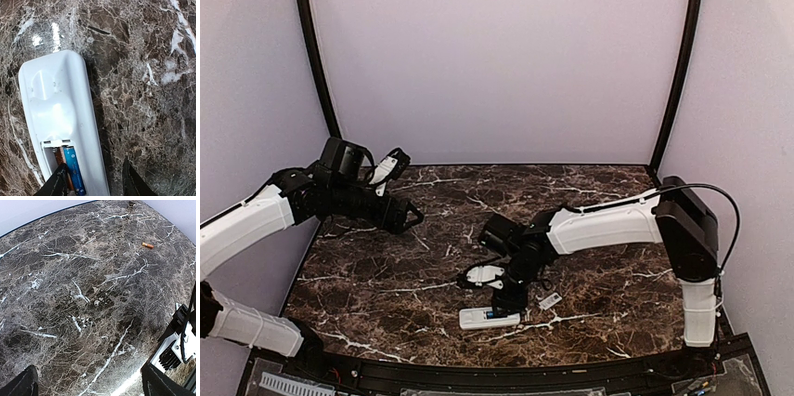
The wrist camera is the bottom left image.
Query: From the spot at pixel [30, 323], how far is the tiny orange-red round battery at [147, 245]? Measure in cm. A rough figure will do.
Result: That's roughly 44 cm.
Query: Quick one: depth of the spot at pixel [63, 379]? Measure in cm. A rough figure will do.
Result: About 25 cm from the camera.
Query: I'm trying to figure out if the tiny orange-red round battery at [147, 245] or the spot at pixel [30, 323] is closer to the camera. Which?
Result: It's the spot at pixel [30, 323].
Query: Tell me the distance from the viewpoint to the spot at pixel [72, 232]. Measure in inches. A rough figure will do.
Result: Roughly 16 in from the viewpoint.
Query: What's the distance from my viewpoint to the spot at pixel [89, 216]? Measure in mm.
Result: The depth is 469 mm.
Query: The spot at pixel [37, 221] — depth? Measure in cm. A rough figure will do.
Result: It's roughly 42 cm from the lens.
